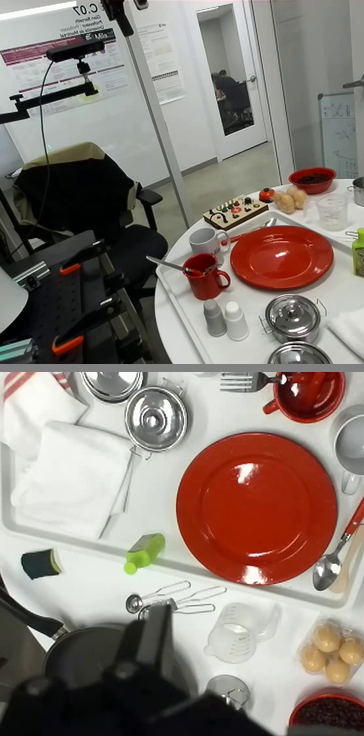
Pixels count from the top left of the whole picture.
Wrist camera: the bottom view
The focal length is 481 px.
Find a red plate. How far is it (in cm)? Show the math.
Pixel: (256, 507)
Endpoints: (175, 509), (338, 509)
Size in the image = 338 - 175 = 163 px
Real size ≈ 25.9 cm
Depth = focal length · real size / size in the image = 481 · 25.9 / 163 = 76.4 cm
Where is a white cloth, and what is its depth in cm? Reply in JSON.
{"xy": [78, 481], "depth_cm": 79.3}
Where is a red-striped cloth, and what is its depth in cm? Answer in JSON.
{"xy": [16, 416], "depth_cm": 75.1}
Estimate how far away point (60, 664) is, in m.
0.962
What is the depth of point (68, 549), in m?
0.900
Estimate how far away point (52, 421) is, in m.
0.754
